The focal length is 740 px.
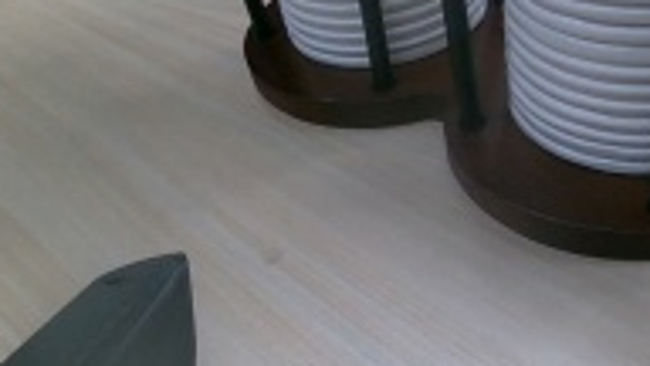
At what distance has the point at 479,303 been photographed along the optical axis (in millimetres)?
183

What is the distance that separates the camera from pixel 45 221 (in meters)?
0.25

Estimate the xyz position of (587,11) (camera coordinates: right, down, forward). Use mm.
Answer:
(60, -39, 165)

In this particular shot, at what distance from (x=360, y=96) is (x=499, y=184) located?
2.55 inches

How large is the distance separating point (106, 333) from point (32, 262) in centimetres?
17.0

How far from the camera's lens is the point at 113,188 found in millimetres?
256

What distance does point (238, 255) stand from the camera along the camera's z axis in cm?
21.7

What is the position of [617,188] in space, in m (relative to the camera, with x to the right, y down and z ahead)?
(0.077, 0.001, 0.186)

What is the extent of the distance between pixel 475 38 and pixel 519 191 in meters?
0.08

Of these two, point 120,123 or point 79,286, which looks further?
point 120,123

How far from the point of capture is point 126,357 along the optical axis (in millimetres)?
80

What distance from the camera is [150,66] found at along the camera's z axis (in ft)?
1.03

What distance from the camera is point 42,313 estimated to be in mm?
217

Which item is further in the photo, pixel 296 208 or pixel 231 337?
pixel 296 208

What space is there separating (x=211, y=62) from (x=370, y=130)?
0.09 m

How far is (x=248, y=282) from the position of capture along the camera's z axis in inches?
8.18

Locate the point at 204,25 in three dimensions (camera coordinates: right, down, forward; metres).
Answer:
(-0.050, -0.067, 0.329)

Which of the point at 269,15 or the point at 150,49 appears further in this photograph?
the point at 150,49

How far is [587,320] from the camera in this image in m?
0.17

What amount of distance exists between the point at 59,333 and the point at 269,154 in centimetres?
17.2

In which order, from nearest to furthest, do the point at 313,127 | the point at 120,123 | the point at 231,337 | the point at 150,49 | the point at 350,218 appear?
the point at 231,337 → the point at 350,218 → the point at 313,127 → the point at 120,123 → the point at 150,49

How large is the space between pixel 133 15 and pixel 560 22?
229 millimetres

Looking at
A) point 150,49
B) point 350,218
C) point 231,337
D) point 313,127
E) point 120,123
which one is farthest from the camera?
point 150,49
